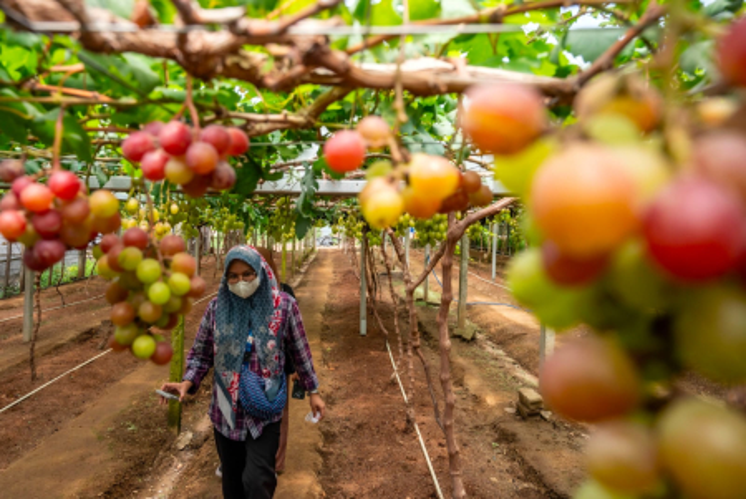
Input: What's the front-to-back distance from the grape bunch at [415, 174] to the red grape bunch at [146, 289], relative to the camera? Use mm. A rough figure will do.
Output: 122 mm
Input: Give me the range from the camera to the spot at [542, 216]. Use mm. A rough figure will do.
Output: 248 mm
Input: For this image, determine the depth of the spot at [370, 138]. Use mm. A rough figure will do.
Output: 354 mm
Input: Is the spot at [604, 408] farther from the camera than the spot at [199, 62]?
Output: no
